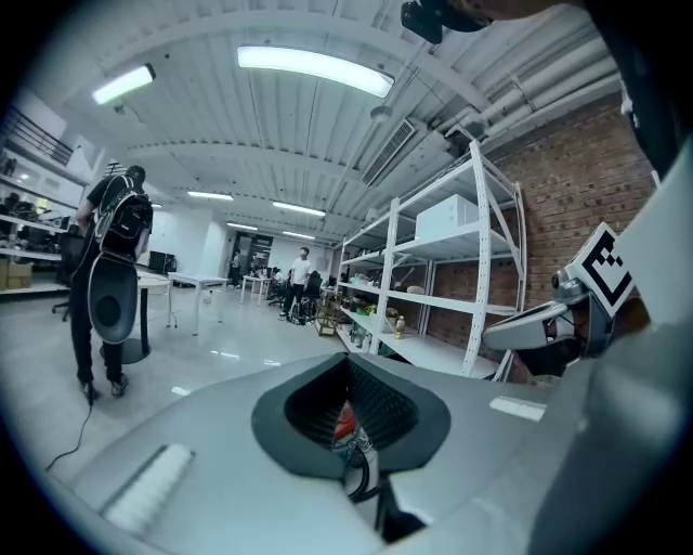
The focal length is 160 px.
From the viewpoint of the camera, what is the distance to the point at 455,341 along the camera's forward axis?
1.321 meters

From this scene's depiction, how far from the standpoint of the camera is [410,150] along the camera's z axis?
151.8 cm

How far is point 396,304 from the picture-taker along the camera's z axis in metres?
2.332

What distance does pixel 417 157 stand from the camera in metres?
1.553

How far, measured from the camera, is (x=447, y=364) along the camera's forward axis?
905 mm

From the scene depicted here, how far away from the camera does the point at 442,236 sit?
0.936 m

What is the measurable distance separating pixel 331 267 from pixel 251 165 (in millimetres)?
3791

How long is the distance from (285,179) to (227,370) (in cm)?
336.6

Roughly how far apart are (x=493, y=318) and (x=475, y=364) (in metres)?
0.418

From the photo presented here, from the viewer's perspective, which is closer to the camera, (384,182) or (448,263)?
(448,263)

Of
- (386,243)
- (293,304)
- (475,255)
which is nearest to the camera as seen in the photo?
(475,255)

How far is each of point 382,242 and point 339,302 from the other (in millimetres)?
1386

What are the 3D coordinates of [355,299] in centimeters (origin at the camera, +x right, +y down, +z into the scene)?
(20.8, 47.0, 310.9)

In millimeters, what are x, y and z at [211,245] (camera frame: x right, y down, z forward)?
(-4225, -946, 4319)

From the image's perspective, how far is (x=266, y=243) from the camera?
4.957m

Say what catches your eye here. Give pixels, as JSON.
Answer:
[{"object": "long ceiling strip lights", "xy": [315, 67]}]

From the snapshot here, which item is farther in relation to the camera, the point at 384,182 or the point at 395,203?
the point at 384,182

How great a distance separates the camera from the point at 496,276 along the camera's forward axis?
1.061m
